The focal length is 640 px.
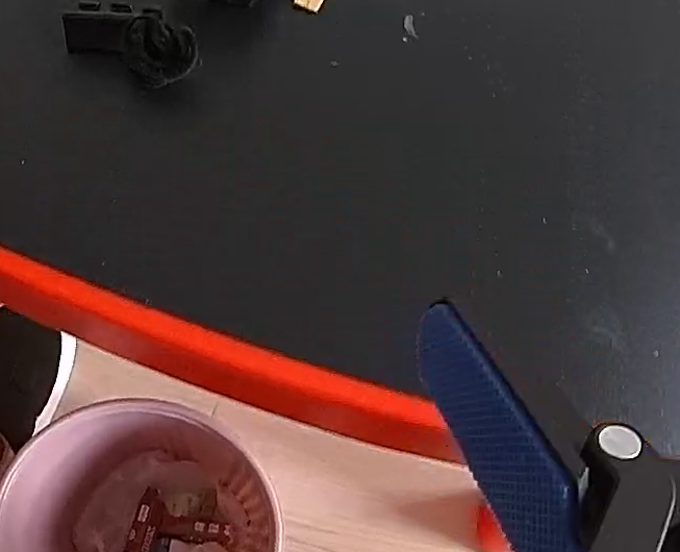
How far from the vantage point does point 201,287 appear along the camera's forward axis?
21.5 cm

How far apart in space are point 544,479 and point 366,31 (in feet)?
0.75

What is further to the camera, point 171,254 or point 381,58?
point 381,58

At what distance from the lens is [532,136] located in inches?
10.15

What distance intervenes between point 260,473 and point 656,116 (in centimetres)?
32.8

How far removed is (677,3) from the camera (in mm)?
310

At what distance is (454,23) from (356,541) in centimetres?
51.9

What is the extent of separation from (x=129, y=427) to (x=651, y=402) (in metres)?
0.40

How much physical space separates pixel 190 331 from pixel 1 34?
0.17 meters

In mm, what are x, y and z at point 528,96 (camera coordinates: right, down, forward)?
(85, -73, 266)

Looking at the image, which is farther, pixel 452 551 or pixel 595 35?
pixel 452 551

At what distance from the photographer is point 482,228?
0.24m

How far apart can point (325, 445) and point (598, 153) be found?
47.3cm

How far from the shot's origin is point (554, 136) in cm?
25.9

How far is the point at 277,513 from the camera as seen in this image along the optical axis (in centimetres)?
42.6

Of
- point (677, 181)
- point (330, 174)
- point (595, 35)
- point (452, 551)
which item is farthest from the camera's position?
point (452, 551)

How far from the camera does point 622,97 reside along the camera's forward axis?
0.27 metres

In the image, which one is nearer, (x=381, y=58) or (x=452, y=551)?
(x=381, y=58)

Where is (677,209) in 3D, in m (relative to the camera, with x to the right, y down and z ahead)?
(0.150, -0.019, 0.254)

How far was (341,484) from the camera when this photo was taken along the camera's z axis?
2.121ft

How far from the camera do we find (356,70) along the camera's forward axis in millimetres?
259

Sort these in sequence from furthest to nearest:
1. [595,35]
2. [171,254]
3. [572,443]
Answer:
1. [595,35]
2. [171,254]
3. [572,443]

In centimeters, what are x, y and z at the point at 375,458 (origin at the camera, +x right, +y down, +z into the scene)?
(4.5, 19.2, 66.0)
